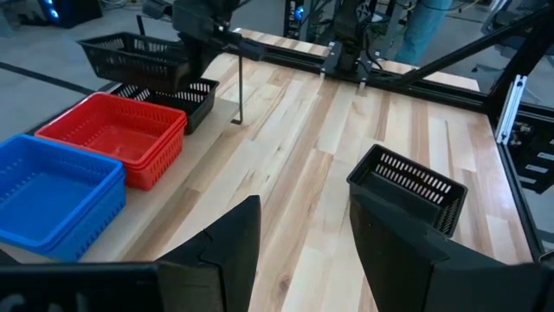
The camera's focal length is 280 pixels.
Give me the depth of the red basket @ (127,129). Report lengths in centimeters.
46.0
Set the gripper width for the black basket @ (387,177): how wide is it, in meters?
0.079
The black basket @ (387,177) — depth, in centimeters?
50.8
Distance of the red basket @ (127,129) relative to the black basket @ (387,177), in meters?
0.456
